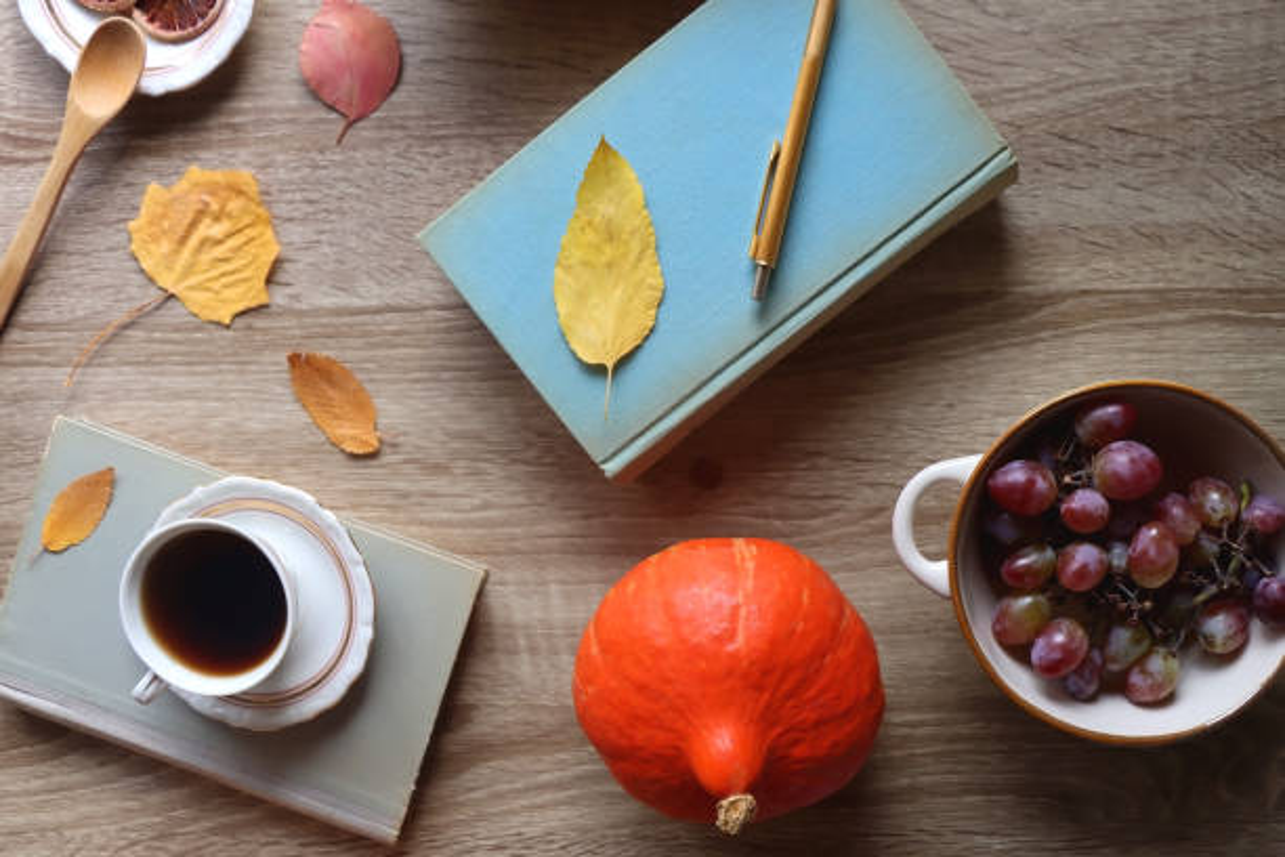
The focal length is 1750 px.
Q1. Across, is the yellow autumn leaf located at (607, 265) bigger than 8.4 cm? Reply YES or NO.
A1. NO

Q2. How far should the jaws open to grab the white coffee cup, in centimeters?
A2. approximately 7.1 cm

Q3. how long is the thing, the yellow autumn leaf located at (607, 265)
I need it in centimeters.
A3. approximately 10.7 cm

Q4. Quick one: is the bunch of red grapes under 20 cm wide? Reply YES or NO.
A4. YES

Q5. How much jaw opening does the white saucer located at (316, 593) require, in centimeters?
A5. approximately 10.0 cm

Q6. How far apart are the orange pumpkin located at (729, 681) and the white saucer located at (316, 593) in real space, point to point, in centimeters?
A6. approximately 18.2 cm

